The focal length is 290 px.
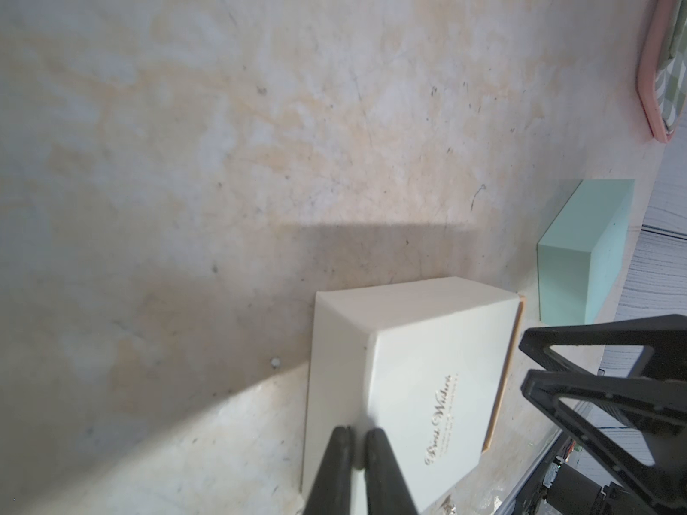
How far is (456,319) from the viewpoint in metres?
0.098

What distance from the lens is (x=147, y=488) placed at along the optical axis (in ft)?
0.274

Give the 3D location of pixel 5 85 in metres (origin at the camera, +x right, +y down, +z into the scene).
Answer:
(-0.061, -0.029, 0.055)

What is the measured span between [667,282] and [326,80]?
738mm

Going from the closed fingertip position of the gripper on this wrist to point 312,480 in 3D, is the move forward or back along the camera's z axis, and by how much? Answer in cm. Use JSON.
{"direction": "forward", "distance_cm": 2.2}

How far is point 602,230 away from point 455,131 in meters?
0.157

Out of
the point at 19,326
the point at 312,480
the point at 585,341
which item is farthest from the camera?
the point at 585,341

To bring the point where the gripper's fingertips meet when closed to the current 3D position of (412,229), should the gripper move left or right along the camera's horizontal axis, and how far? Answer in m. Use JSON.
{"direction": "right", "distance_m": 0.030}

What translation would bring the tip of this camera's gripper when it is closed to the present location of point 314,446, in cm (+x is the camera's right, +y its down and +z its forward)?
(-1.3, 1.4, 1.6)

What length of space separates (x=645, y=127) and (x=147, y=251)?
533 millimetres

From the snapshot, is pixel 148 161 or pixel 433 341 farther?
pixel 433 341

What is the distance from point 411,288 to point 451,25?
100mm

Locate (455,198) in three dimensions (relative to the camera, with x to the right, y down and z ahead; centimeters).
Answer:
(5.7, -2.8, 14.6)

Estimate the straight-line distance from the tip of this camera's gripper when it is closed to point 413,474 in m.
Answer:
0.032

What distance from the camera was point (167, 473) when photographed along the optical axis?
0.086m

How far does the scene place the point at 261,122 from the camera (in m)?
0.083

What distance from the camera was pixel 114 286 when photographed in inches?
2.76

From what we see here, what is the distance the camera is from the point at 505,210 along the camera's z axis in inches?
7.13

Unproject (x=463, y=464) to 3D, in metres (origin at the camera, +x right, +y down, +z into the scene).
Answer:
(0.054, 0.088, 0.125)

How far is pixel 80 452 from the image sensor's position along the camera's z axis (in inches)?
2.83

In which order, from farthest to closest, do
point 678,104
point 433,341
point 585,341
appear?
point 678,104, point 585,341, point 433,341

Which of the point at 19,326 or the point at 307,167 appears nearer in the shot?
the point at 19,326

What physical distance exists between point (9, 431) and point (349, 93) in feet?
0.395

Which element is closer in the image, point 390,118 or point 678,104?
point 390,118

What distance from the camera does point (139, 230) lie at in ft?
0.232

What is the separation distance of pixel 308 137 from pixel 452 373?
0.091m

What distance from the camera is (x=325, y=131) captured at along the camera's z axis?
95mm
